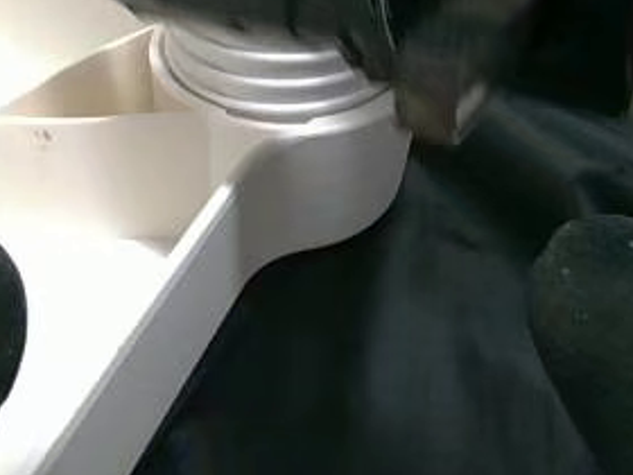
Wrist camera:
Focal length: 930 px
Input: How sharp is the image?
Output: Somewhat blurry
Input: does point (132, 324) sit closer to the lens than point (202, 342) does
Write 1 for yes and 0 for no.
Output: 1
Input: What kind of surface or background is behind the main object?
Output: Dark, black-looking material
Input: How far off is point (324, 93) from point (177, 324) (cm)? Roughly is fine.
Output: 4
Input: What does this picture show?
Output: A close-up of a white plastic part with a ridged, silvery round piece set into its rounded end, with dark material beside it and dark rounded shapes at the left and right edges.
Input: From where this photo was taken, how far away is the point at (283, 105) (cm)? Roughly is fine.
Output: 15
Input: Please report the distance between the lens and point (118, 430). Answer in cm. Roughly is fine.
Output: 13
